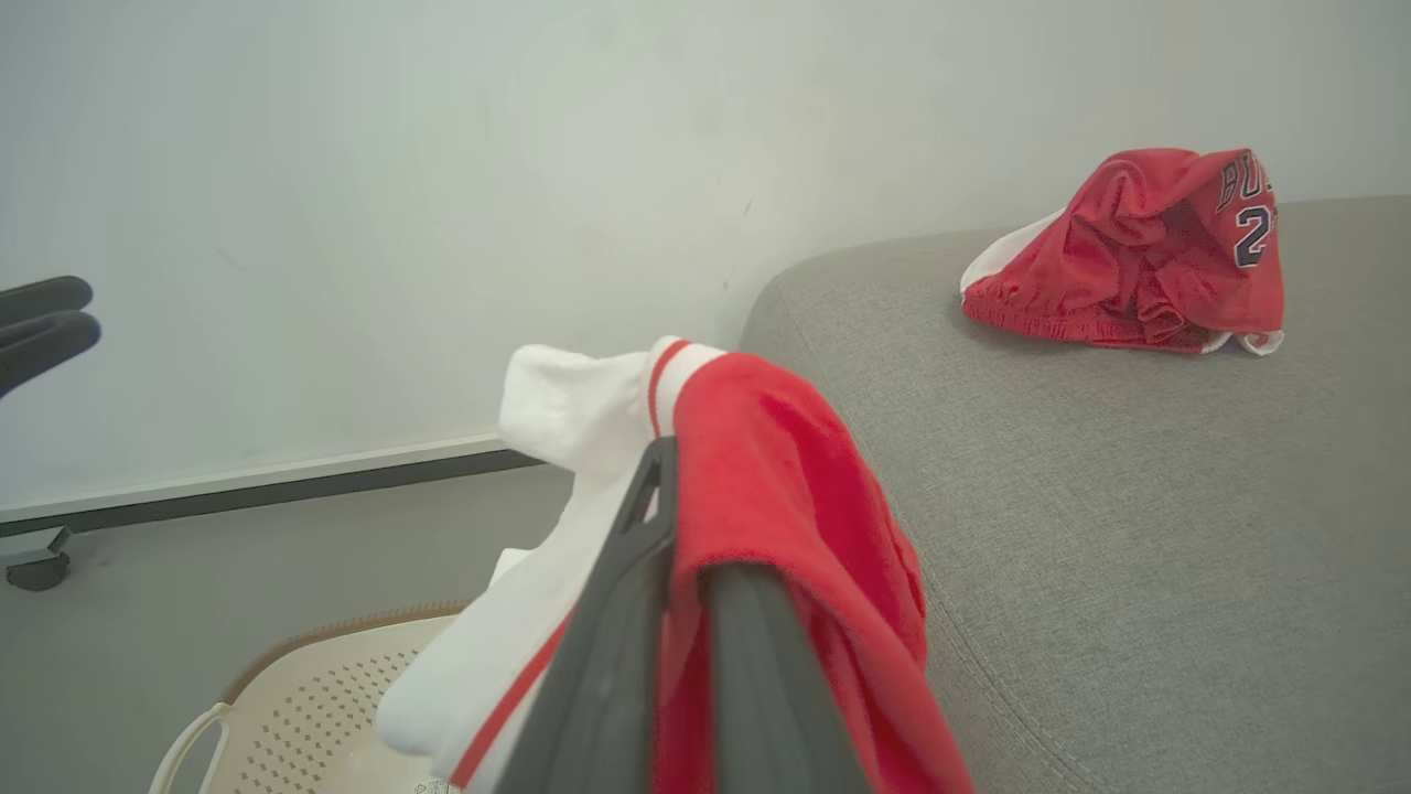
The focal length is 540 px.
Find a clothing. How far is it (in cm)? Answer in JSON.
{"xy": [1143, 268], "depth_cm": 30.2}
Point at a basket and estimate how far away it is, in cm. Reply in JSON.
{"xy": [301, 746], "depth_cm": 44.8}
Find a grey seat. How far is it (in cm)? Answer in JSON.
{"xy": [1149, 497], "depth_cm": 25.3}
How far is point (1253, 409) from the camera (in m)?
0.277
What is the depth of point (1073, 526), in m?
0.254
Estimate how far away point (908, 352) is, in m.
0.376
